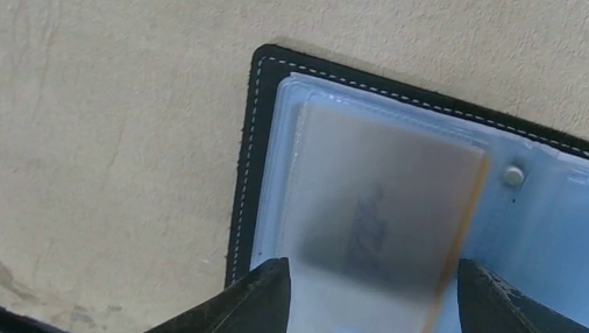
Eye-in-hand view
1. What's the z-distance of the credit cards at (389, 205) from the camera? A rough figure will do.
~0.15 m.
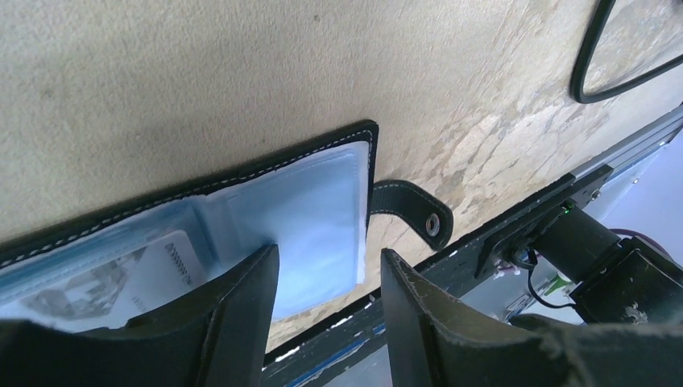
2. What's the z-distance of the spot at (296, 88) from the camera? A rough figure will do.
~0.11 m.
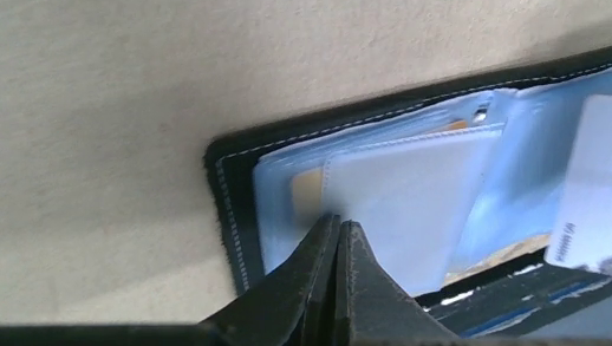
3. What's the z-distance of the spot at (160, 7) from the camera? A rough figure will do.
~0.10 m.
